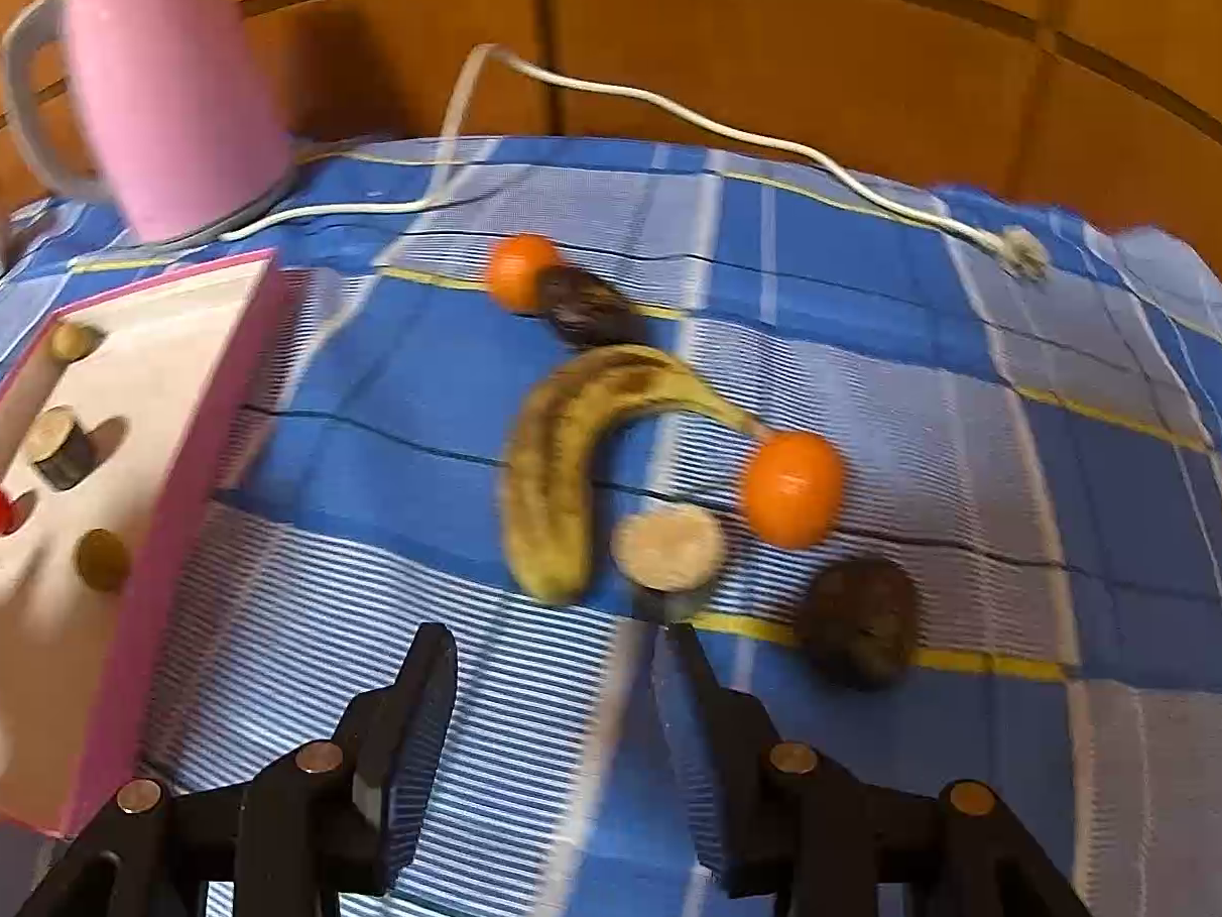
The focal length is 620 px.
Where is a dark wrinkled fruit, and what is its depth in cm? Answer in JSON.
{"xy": [587, 313], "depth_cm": 25.7}
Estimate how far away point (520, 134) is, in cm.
47.0
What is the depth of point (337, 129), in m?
0.496
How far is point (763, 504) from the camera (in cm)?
19.6
